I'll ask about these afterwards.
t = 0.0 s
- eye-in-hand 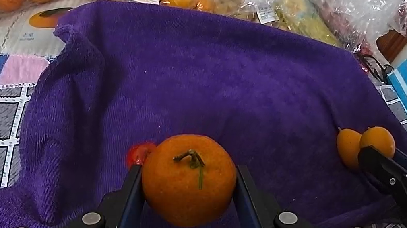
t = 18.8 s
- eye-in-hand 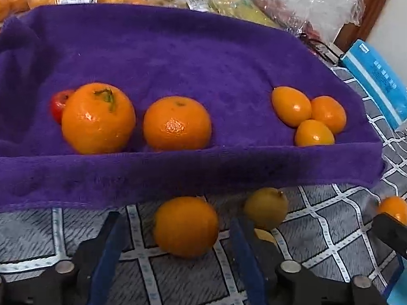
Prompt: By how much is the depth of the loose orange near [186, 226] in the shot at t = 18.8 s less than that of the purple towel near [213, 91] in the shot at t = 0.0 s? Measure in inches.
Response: 3.7 in

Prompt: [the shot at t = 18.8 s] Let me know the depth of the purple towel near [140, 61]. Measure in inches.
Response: 8.8 in

